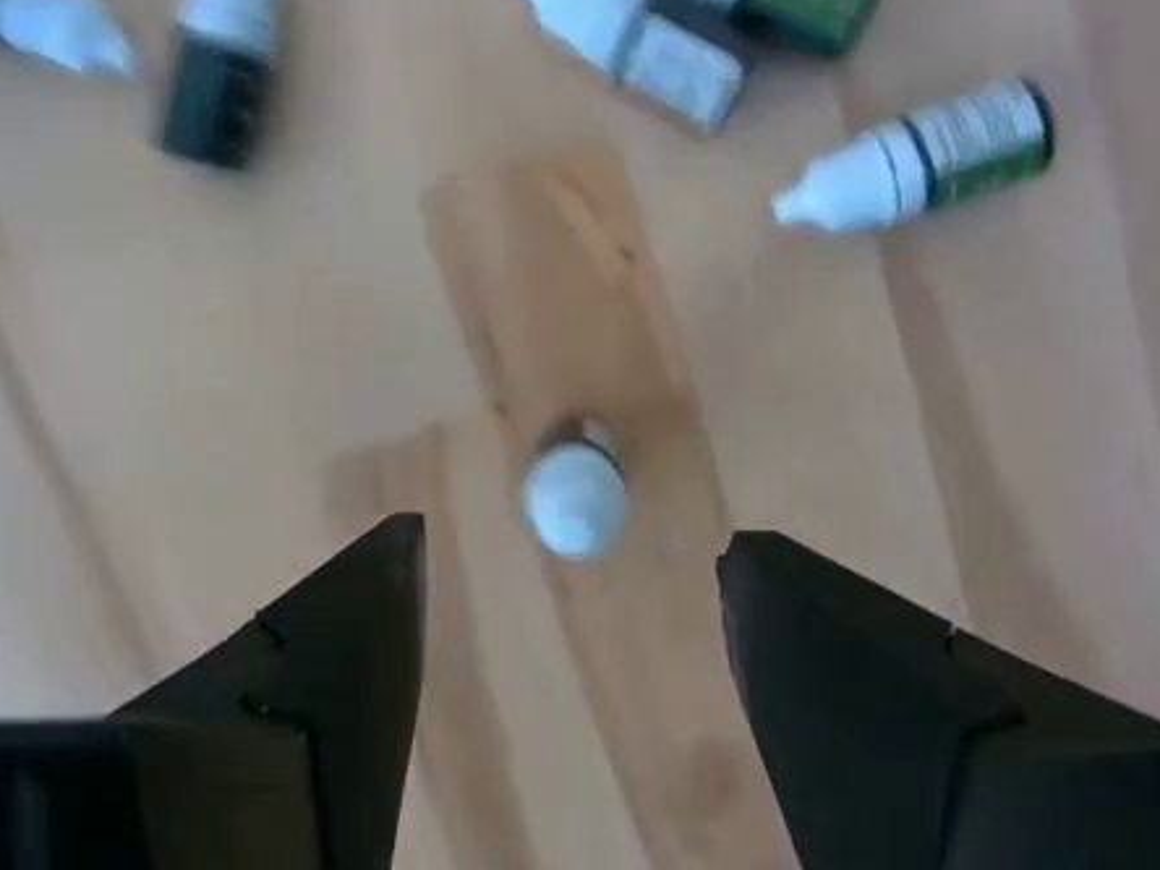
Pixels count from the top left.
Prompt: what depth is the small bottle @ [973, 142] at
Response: Around 15.0 cm.

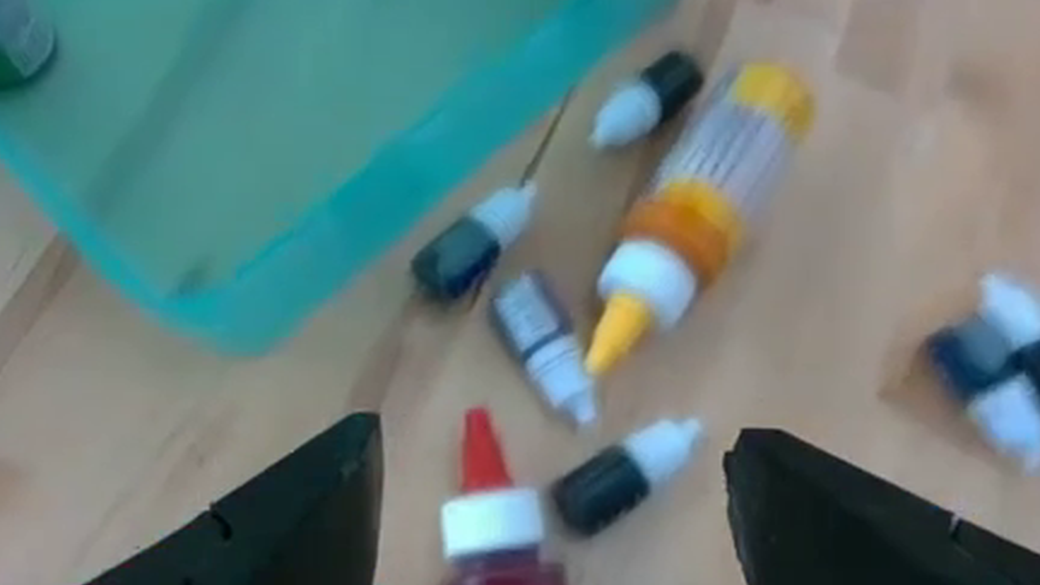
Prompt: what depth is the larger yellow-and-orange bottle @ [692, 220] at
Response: Around 23.2 cm.

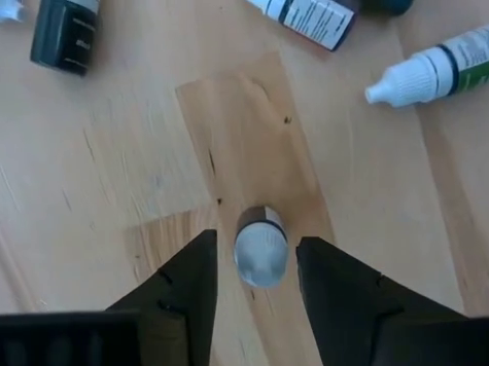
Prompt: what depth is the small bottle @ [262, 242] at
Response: Around 10.8 cm.

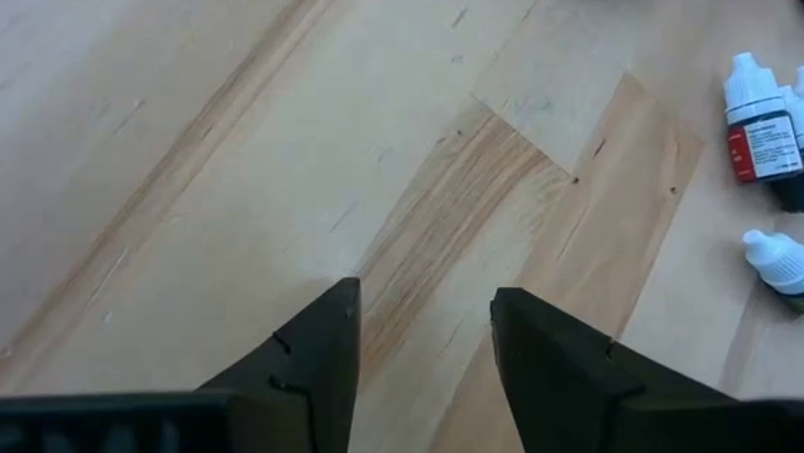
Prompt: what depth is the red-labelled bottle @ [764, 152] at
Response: Around 16.2 cm.

